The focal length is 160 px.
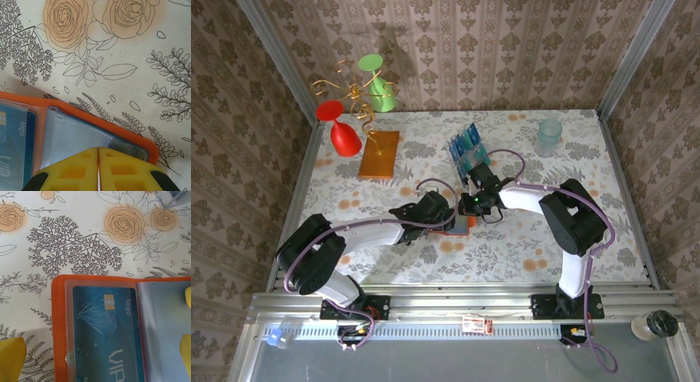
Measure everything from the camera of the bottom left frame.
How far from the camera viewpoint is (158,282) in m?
0.133

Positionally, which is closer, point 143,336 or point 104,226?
point 143,336

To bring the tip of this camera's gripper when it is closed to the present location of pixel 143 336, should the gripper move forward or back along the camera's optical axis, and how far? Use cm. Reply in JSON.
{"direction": "forward", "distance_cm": 2.8}

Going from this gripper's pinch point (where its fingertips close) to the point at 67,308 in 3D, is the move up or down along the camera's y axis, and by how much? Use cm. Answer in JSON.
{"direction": "up", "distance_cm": 2.0}

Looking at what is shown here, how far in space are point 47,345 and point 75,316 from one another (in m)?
0.044

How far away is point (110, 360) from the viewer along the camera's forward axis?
10.0 cm

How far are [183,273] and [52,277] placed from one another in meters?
0.122

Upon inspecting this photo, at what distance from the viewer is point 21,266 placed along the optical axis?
0.434 ft

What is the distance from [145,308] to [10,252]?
0.123 m

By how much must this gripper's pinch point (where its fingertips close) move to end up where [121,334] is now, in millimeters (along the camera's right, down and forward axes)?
(13, -1, 13)

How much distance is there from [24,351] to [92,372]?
4.4 centimetres

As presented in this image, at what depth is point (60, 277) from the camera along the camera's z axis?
13.0 centimetres

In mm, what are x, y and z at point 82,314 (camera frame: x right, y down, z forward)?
(-8, 18, 101)

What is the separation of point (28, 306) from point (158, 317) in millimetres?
107

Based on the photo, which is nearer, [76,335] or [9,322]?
[76,335]

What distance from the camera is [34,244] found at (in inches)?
5.38

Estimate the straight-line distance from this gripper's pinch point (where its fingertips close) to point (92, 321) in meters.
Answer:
0.015

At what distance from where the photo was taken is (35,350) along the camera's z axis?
0.122 meters

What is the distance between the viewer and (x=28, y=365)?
120mm

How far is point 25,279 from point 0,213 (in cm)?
6.5

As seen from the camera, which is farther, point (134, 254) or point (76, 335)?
point (134, 254)

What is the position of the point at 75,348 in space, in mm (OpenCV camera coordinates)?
(-12, 39, 99)

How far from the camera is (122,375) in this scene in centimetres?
10.5

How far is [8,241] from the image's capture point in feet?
0.442

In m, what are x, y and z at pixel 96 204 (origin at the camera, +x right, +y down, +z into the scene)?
(0.001, -0.079, 0.149)

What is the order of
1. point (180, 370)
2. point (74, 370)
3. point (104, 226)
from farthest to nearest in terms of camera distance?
1. point (104, 226)
2. point (180, 370)
3. point (74, 370)

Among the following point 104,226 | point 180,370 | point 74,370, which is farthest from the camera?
point 104,226
